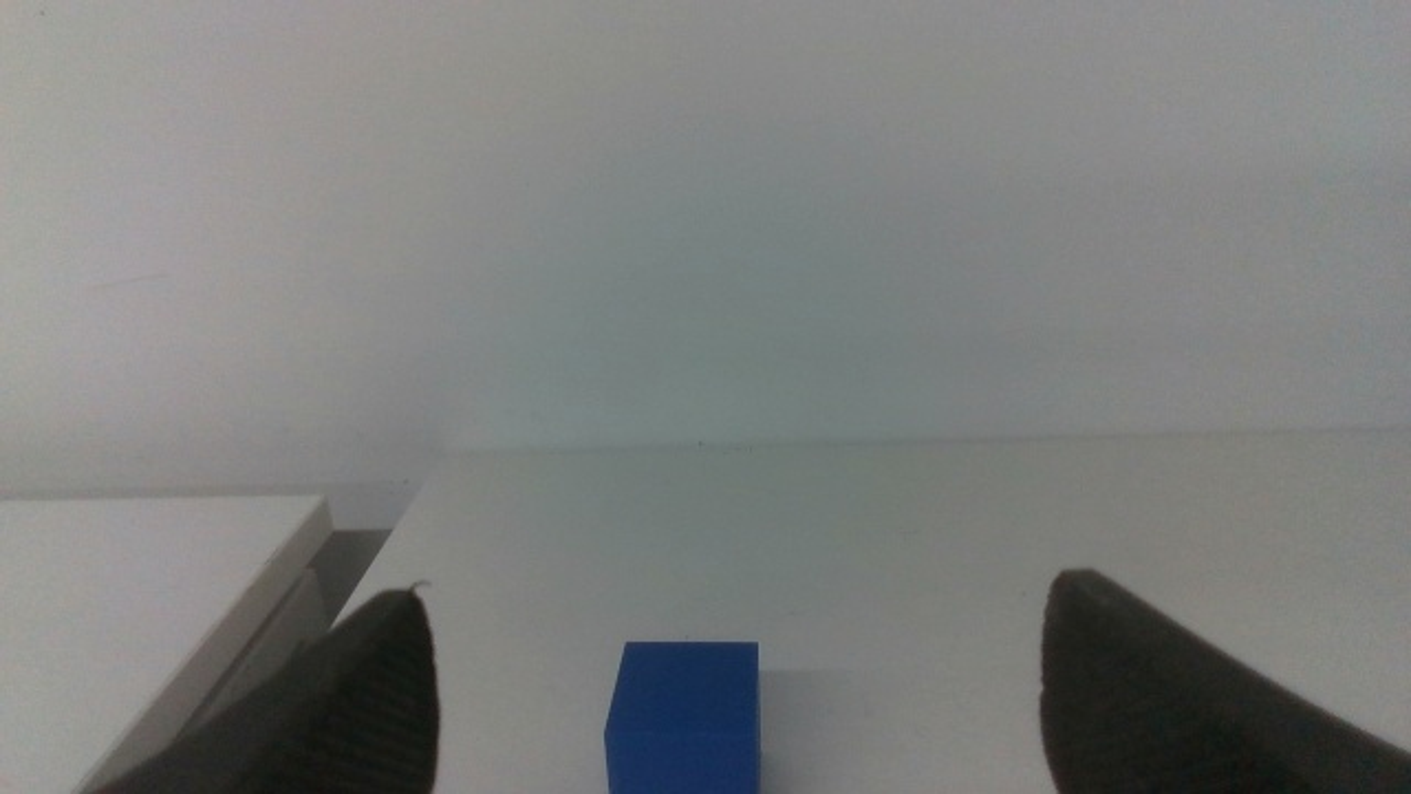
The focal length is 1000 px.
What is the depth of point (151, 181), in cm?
60.8
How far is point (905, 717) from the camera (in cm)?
41.1
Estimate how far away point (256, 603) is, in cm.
52.6
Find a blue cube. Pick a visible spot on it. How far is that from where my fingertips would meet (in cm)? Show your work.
Where the fingertips would meet: at (747, 642), depth ≈ 11.9 cm
Blue cube: at (686, 711), depth ≈ 34.6 cm
Forward = object depth − fingertip depth = 34.6 − 11.9 = 22.7 cm
Right of the fingertips ≈ -1.4 cm
Down from the fingertips ≈ 7.9 cm
Total distance = √(forward² + right² + down²) = √(22.7² + (-1.4)² + 7.9²) = 24.1 cm
